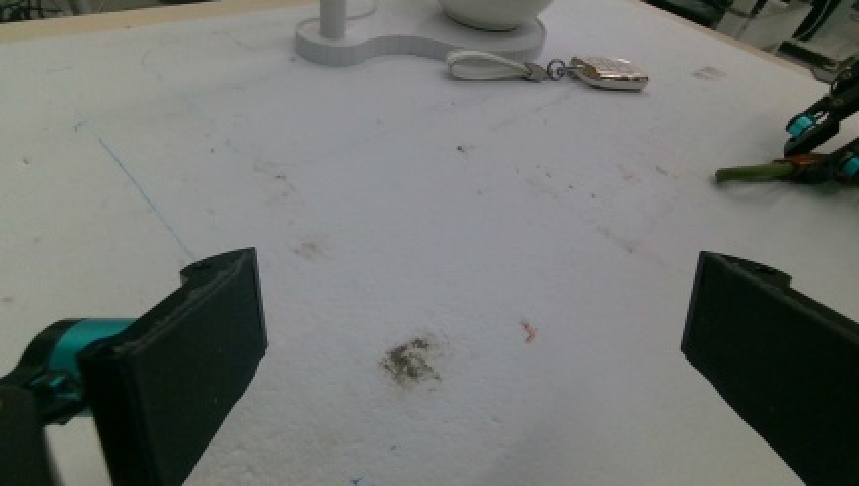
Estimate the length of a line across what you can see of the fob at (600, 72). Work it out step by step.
Actual span ≈ 6.8 cm
Edge pixels: (569, 69), (646, 77)
Span in the image = sqrt((646 - 569)^2 + (77 - 69)^2) = 77 px
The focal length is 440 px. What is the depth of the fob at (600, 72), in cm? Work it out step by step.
Depth = focal length * actual span / span in the image = 440 * 6.8 / 77 = 38.9 cm
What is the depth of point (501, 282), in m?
0.22
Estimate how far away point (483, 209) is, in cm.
25.1
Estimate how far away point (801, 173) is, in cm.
32.6
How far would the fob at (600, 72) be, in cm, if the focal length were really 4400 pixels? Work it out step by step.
Depth = focal length * actual span / span in the image = 4400 * 6.8 / 77 = 388.6 cm
